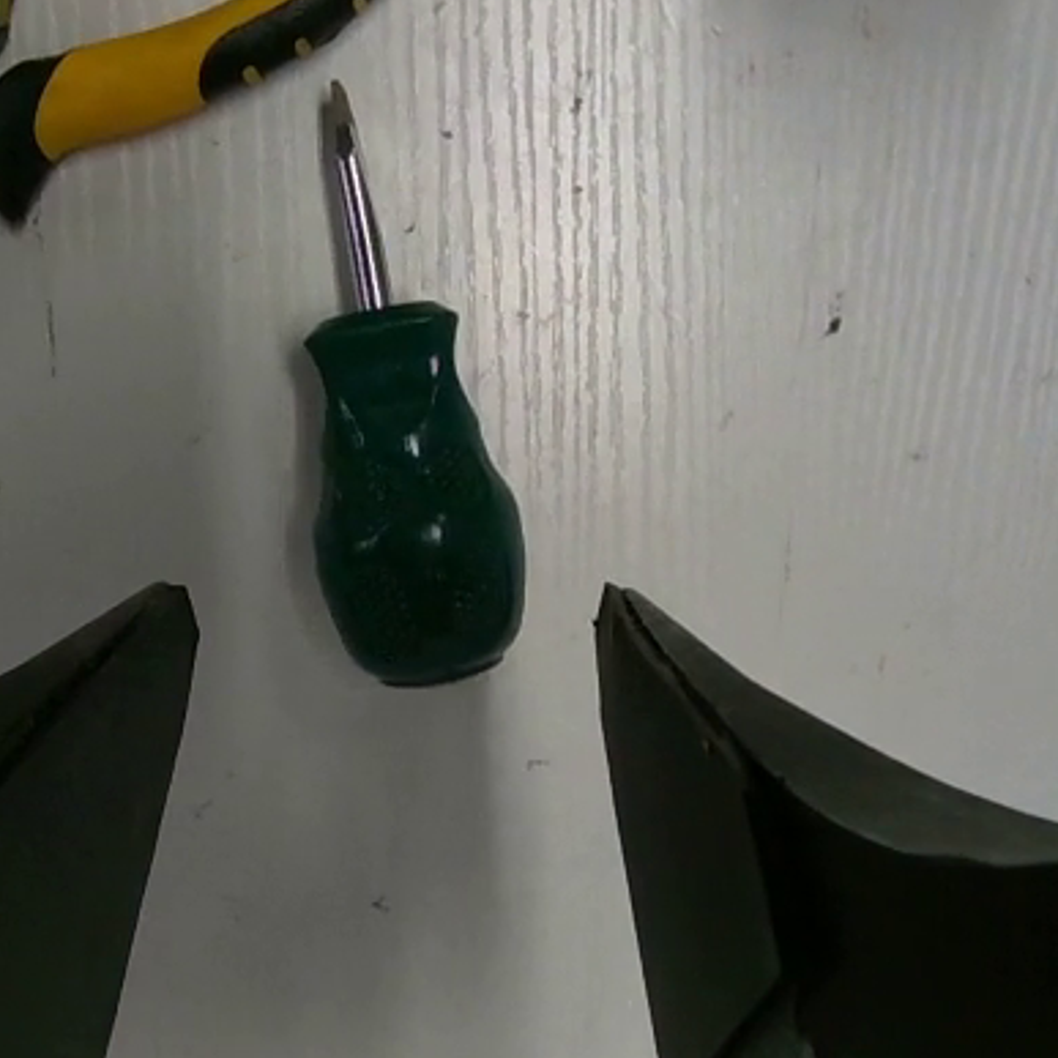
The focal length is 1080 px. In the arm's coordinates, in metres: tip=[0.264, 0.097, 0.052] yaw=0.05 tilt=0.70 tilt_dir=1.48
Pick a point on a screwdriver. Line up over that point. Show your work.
Screwdriver: at (419, 545)
Going straight down, the gripper lands at: (382, 581)
Error right in the picture: about 0.006 m
Error up in the picture: about 0.006 m
Picture right, in the arm's axes = (cos(yaw), sin(yaw)) = (cos(0.05), sin(0.05)) = (0.999, 0.050)
Picture up, in the arm's axes = (-sin(yaw), cos(yaw)) = (-0.050, 0.999)
Move = error right * picture right + error up * picture up = 0.006 * (0.999, 0.050) + 0.006 * (-0.050, 0.999) = (0.006, 0.006) m
Goal = tip + move = (0.264, 0.097) + (0.006, 0.006) = (0.270, 0.103) m
Distance to move = sqrt(0.006^2 + 0.006^2) = 0.008 m
Already lined up (within 0.02 m)? 0.008 < 0.02, so yes
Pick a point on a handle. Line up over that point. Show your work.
Handle: at (110, 91)
Going straight down, the gripper lands at: (382, 581)
Error right in the picture: about -0.040 m
Error up in the picture: about 0.074 m
Picture right, in the arm's axes = (cos(yaw), sin(yaw)) = (cos(0.05), sin(0.05)) = (0.999, 0.050)
Picture up, in the arm's axes = (-sin(yaw), cos(yaw)) = (-0.050, 0.999)
Move = error right * picture right + error up * picture up = -0.040 * (0.999, 0.050) + 0.074 * (-0.050, 0.999) = (-0.044, 0.072) m
Goal = tip + move = (0.264, 0.097) + (-0.044, 0.072) = (0.220, 0.169) m
Distance to move = sqrt((-0.044)^2 + 0.072^2) = 0.084 m
Already lined up (within 0.02 m)? 0.084 >= 0.02, so no
